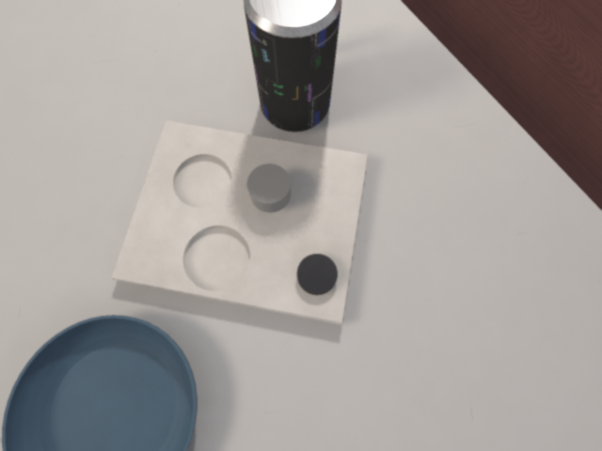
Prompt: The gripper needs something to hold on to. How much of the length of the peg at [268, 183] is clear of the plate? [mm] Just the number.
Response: 21

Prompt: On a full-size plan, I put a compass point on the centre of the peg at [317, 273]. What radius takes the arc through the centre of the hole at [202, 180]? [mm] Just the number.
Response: 127

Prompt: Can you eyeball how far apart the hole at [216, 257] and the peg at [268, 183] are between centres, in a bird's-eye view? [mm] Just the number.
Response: 69

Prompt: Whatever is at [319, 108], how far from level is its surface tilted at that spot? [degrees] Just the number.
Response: 90

